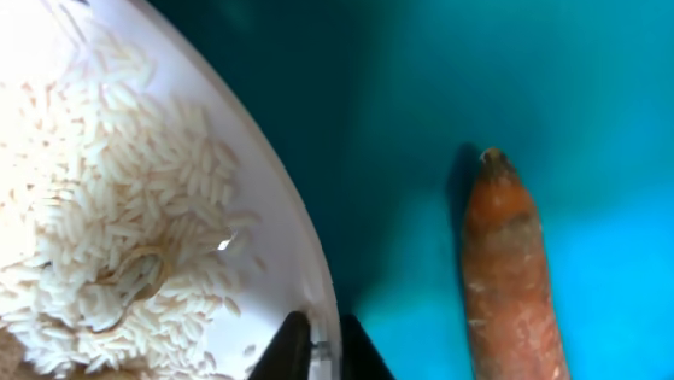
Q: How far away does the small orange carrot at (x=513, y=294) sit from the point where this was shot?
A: 0.073 metres
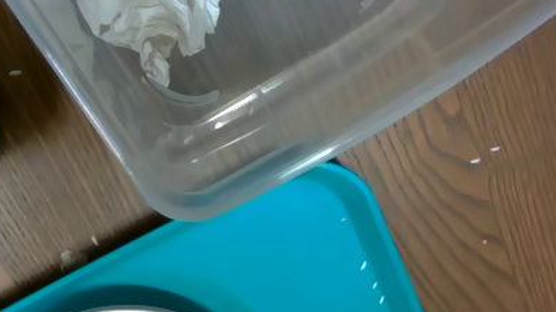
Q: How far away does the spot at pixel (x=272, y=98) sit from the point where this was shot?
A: 0.262 metres
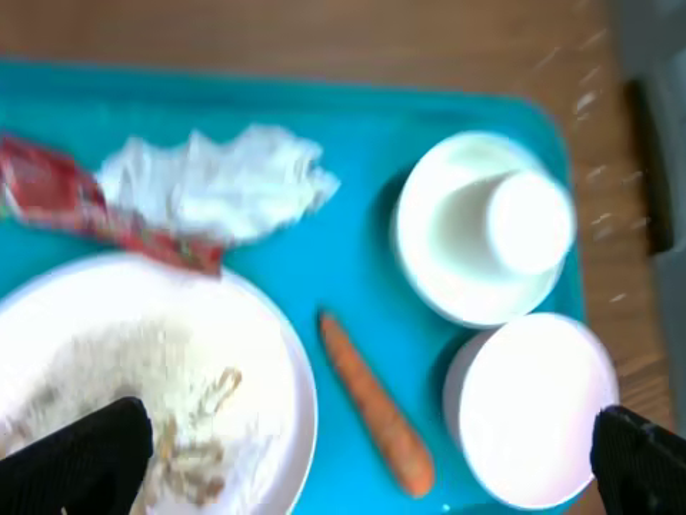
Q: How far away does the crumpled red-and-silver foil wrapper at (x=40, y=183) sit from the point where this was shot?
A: 0.245 metres
